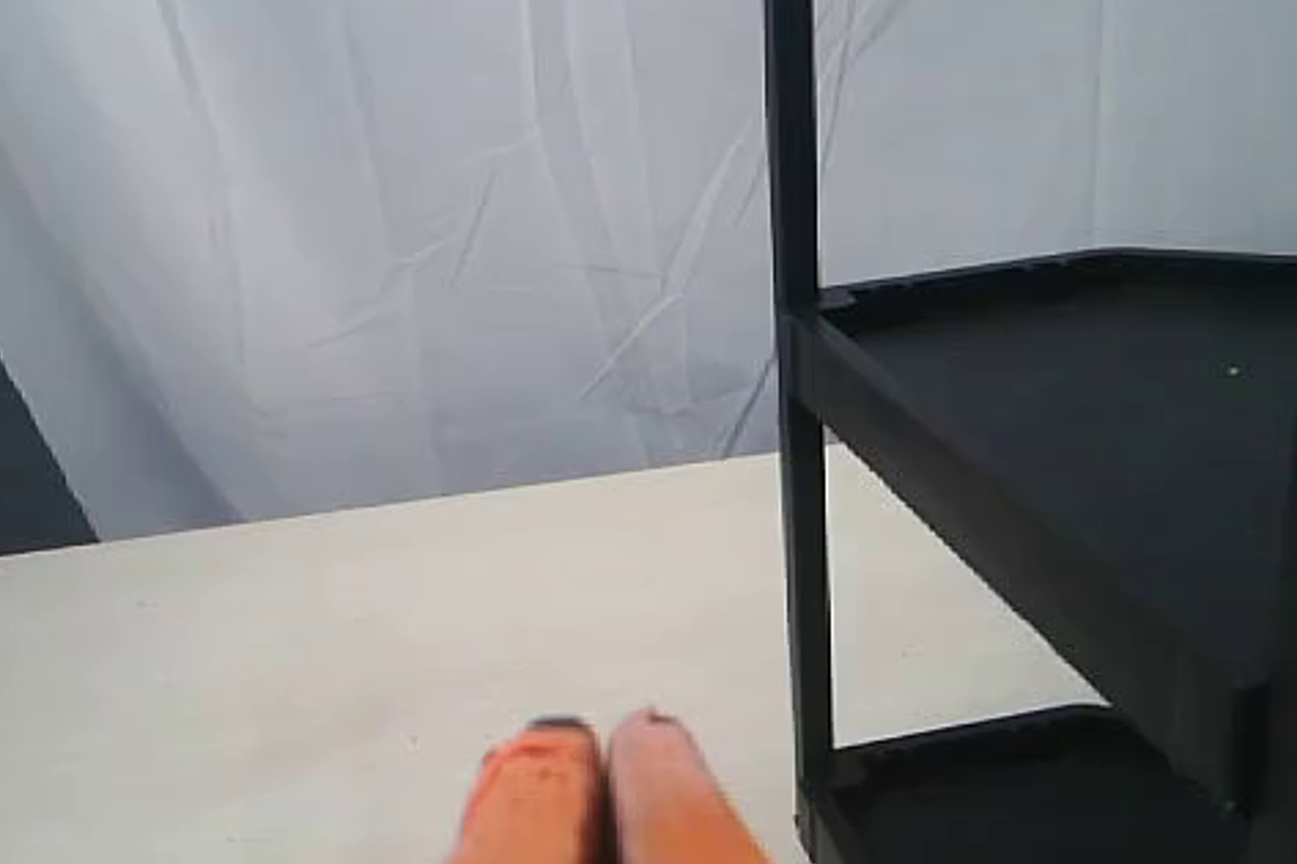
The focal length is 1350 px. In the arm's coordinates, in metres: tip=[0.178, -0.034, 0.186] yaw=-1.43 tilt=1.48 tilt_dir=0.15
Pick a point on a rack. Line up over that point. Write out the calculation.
Rack: at (1037, 541)
Where the gripper would land: below the picture
Gap right in the picture ~ 0.073 m
Gap up in the picture ~ 0.110 m
Picture right, in the arm's axes = (cos(yaw), sin(yaw)) = (cos(-1.43), sin(-1.43)) = (0.140, -0.990)
Picture up, in the arm's axes = (-sin(yaw), cos(yaw)) = (0.990, 0.140)
Move = gap right * picture right + gap up * picture up = 0.073 * (0.140, -0.990) + 0.110 * (0.990, 0.140) = (0.119, -0.057) m
Target = tip + move = (0.178, -0.034) + (0.119, -0.057) = (0.297, -0.091) m
Distance to move = sqrt(0.119**2 + (-0.057)**2) = 0.132 m
Already lined up (within 0.02 m)? 0.132 >= 0.02, so no
